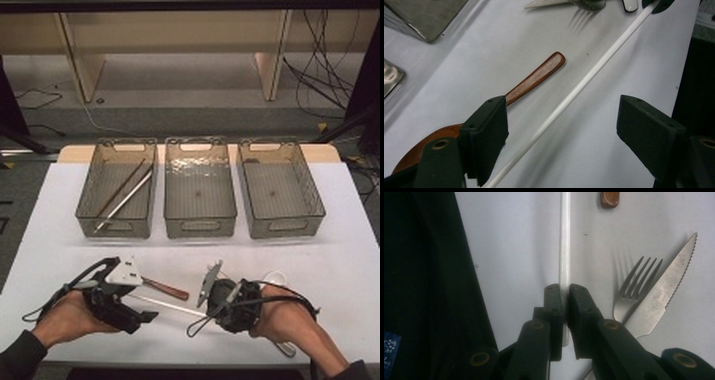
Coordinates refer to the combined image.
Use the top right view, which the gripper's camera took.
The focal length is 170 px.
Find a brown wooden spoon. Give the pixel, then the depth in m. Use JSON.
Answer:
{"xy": [535, 77], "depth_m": 0.172}

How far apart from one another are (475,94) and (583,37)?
0.438 feet

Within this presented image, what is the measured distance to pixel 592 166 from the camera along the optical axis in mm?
148

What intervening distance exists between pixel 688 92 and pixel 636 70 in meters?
0.059

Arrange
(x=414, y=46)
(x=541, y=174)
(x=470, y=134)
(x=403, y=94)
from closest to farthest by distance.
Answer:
(x=470, y=134) < (x=541, y=174) < (x=403, y=94) < (x=414, y=46)

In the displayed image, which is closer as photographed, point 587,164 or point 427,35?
point 587,164

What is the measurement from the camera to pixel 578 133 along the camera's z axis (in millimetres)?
158

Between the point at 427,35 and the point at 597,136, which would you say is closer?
the point at 597,136

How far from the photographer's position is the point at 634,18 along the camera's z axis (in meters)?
0.204

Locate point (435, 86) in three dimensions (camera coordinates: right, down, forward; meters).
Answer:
(-0.120, -0.008, 0.177)

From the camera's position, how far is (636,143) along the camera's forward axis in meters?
0.085

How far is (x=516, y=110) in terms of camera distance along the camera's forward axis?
0.546 feet

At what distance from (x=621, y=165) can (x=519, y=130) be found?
0.317 feet

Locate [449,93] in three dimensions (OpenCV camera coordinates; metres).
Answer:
(-0.103, -0.001, 0.174)

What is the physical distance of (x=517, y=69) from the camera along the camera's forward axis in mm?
182

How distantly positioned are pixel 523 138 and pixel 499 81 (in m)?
0.065

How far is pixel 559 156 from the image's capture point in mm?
151

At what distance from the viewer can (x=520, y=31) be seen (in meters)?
0.200
